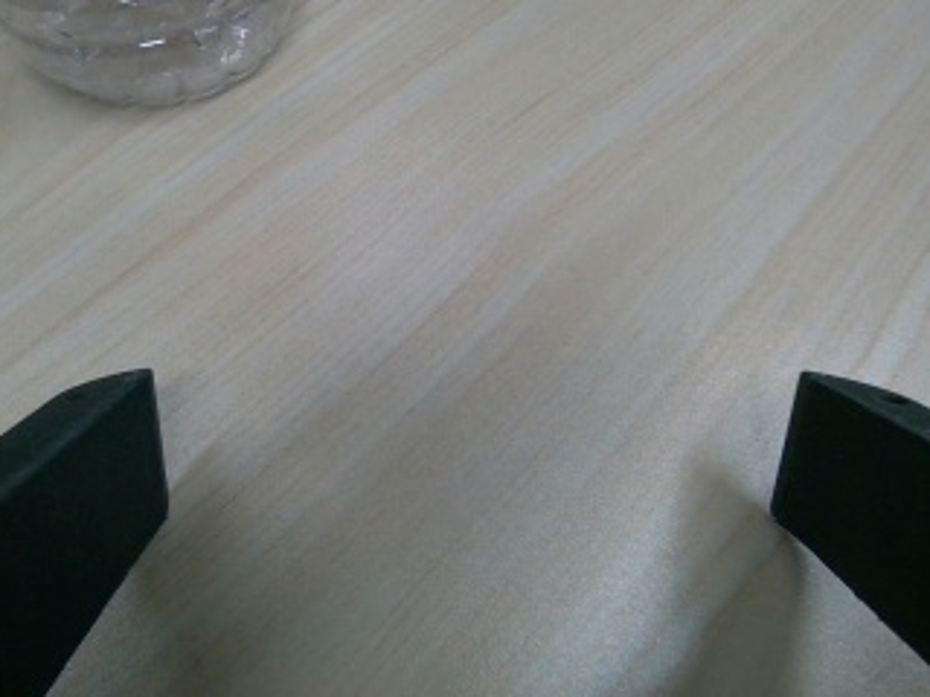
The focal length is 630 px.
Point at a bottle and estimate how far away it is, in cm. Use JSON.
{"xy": [138, 50], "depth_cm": 12.0}
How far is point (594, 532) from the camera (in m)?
0.096
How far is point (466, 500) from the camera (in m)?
0.098
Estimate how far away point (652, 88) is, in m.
0.140
